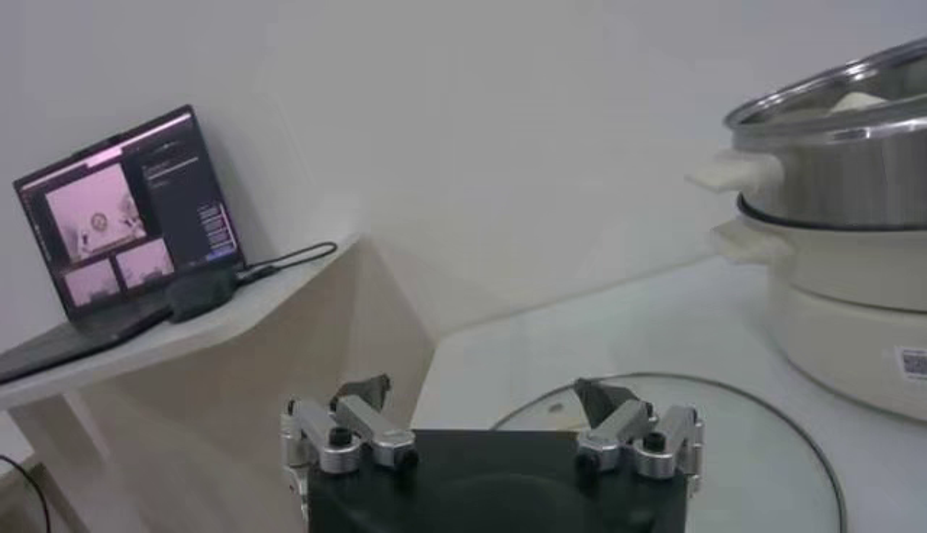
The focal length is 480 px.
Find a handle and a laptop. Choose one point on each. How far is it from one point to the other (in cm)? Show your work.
Handle: at (739, 171), depth ≈ 34.2 cm
Laptop: at (123, 206), depth ≈ 72.6 cm
Offset across the image ≈ 72.4 cm
Depth offset = 72.6 - 34.2 = 38.4 cm
Distance = sqrt(offset across the image^2 + depth offset^2) = sqrt(72.4^2 + 38.4^2) = 82.0 cm
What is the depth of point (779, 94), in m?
0.424
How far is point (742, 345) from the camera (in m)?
0.467
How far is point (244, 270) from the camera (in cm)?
65.8
